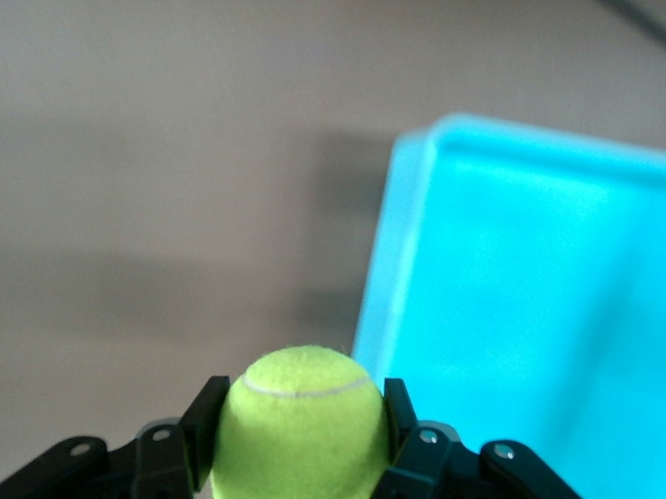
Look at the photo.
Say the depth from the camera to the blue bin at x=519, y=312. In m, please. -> 0.332 m
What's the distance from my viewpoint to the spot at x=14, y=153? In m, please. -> 0.259 m
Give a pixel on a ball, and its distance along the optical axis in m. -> x=301, y=421, 0.125 m
